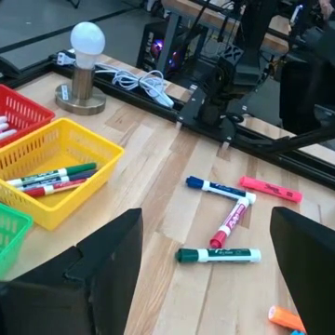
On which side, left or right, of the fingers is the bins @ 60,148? left
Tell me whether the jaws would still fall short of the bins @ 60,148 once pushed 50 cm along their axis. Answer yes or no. No.
